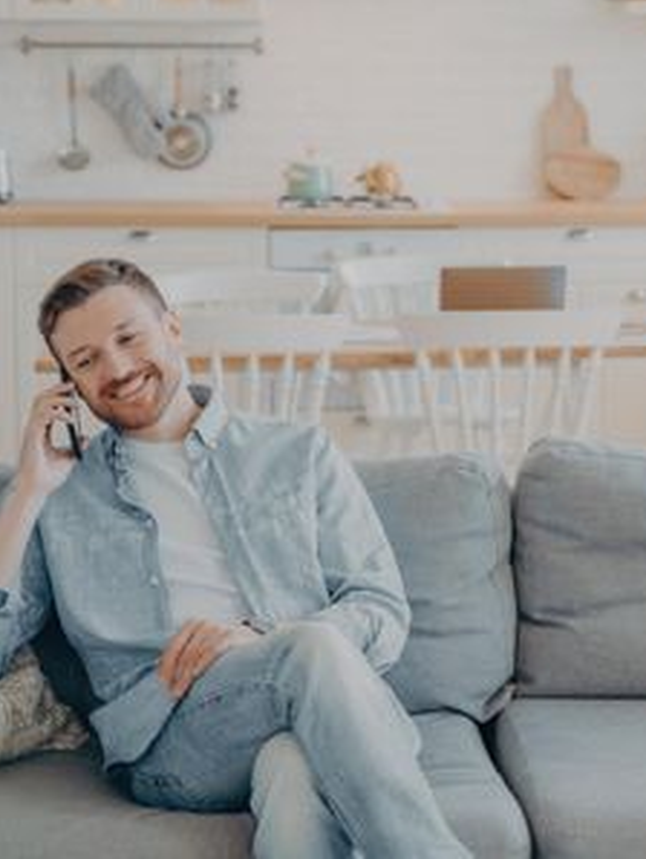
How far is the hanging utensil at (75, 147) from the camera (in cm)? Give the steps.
Opposite edges: (73, 64), (62, 169)
Real size ≈ 33.8 cm
Size in the image = √((73 - 62)² + (169 - 64)²) = 106 px
Focal length ≈ 2360 px
Distance = focal length · real size / size in the image = 2360 · 33.8 / 106 = 752.5 cm
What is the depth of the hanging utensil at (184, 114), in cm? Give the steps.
Opposite edges: (198, 70), (183, 171)
Real size ≈ 33.0 cm
Size in the image = √((198 - 183)² + (171 - 70)²) = 102 px
Distance = focal length · real size / size in the image = 2360 · 33.0 / 102 = 763.5 cm
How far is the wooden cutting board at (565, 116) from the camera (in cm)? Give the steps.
Opposite edges: (560, 65), (567, 152)
Real size ≈ 28.7 cm
Size in the image = √((567 - 560)² + (152 - 65)²) = 87 px
Distance = focal length · real size / size in the image = 2360 · 28.7 / 87 = 778.5 cm
